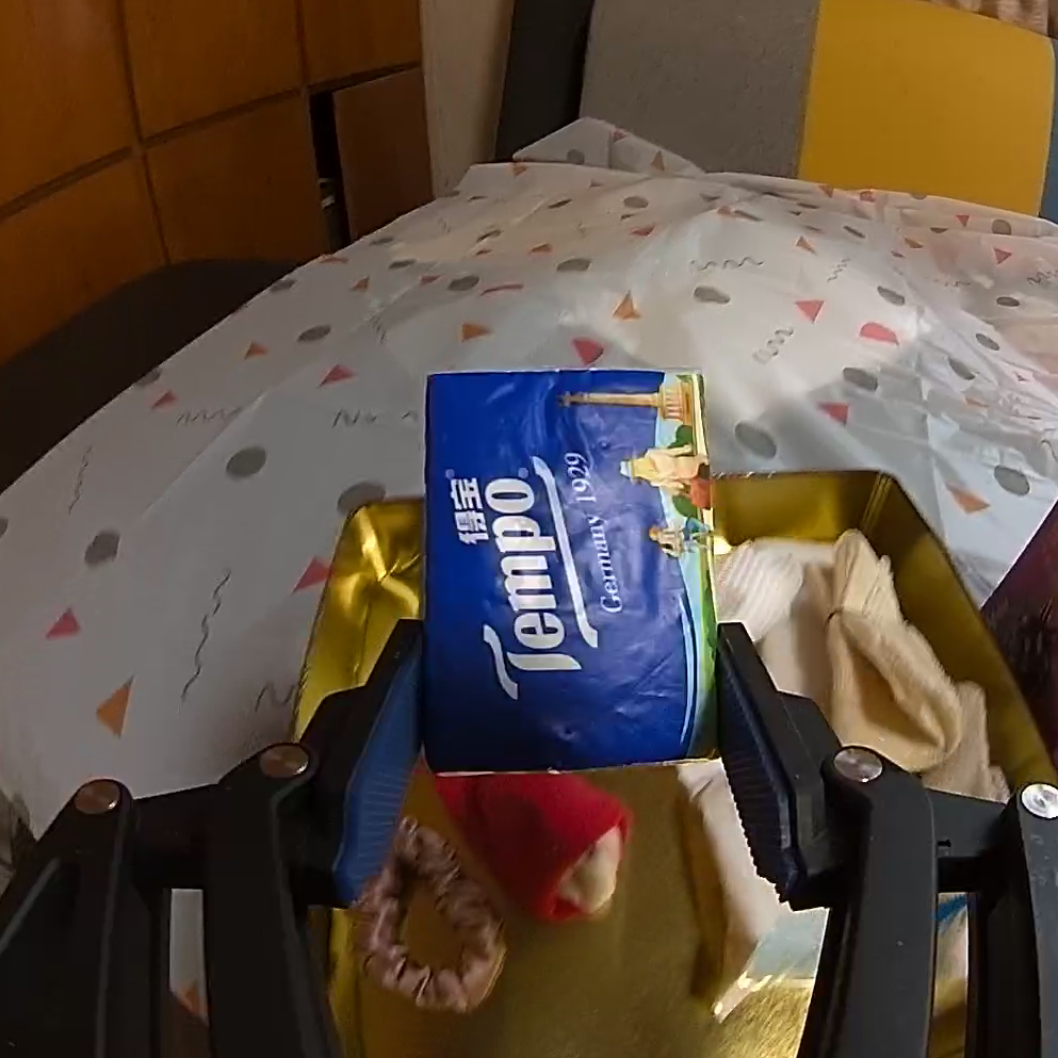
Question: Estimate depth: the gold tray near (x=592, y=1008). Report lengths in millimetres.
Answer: ~169mm.

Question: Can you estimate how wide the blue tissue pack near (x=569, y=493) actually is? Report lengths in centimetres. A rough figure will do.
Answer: ~5cm.

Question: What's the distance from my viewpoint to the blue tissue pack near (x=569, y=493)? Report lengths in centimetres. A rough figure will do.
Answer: ~11cm.

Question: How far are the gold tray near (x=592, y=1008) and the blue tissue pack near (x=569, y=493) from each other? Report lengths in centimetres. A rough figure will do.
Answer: ~19cm.

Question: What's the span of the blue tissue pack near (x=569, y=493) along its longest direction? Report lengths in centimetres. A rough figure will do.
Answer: ~7cm.

